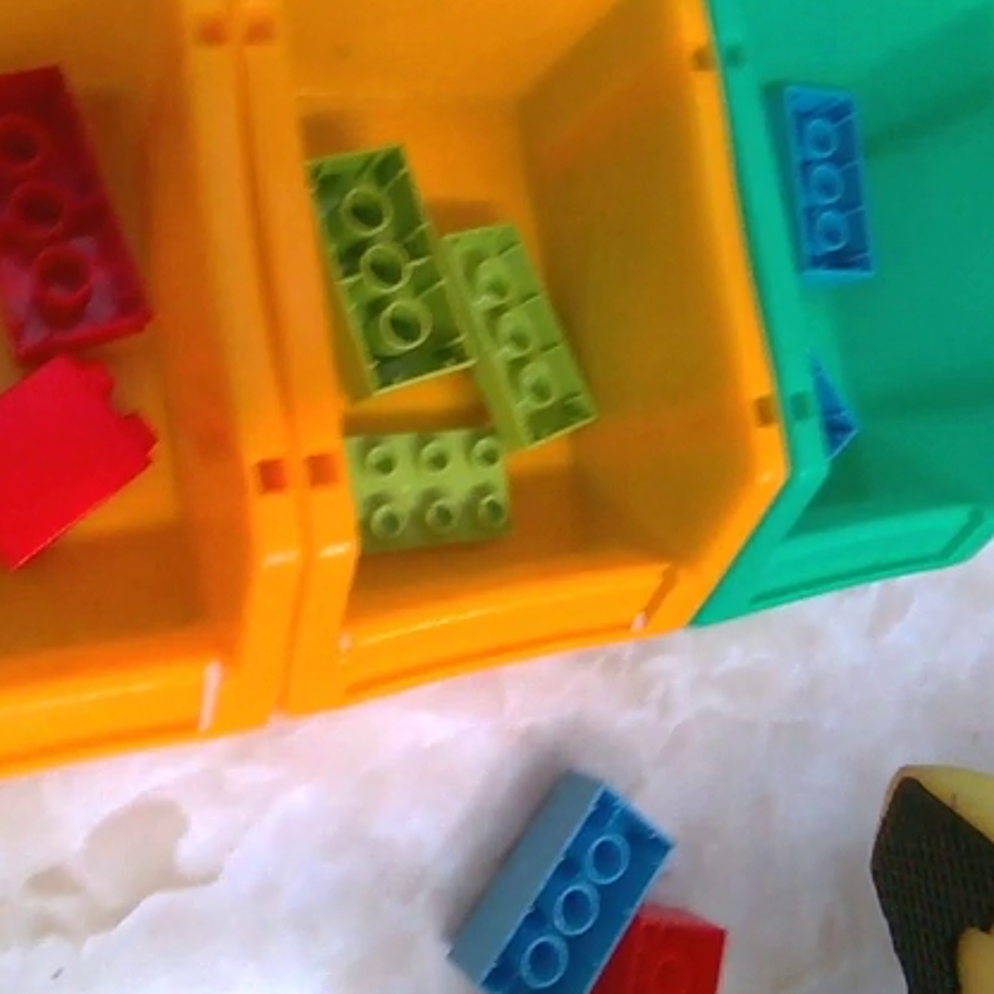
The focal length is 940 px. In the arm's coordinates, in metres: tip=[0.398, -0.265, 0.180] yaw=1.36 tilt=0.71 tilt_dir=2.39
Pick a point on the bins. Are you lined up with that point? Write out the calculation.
Bins: pixel (254, 577)
Where the gripper would land, going straight down: (184, 693)
Gap right in the image ≈ 0.007 m
Gap up in the image ≈ 0.025 m
Image right, in the arm's axes = (cos(yaw), sin(yaw)) = (cos(1.36), sin(1.36)) = (0.209, 0.978)
Image up, in the arm's axes = (-sin(yaw), cos(yaw)) = (-0.978, 0.209)
Move = gap right * image right + gap up * image up = 0.007 * (0.209, 0.978) + 0.025 * (-0.978, 0.209) = (-0.023, 0.012) m
Target = tip + move = (0.398, -0.265) + (-0.023, 0.012) = (0.375, -0.253) m
Length of the move = sqrt((-0.023)^2 + 0.012^2) = 0.026 m
Lined up (within 0.02 m)? 0.026 >= 0.02, so no
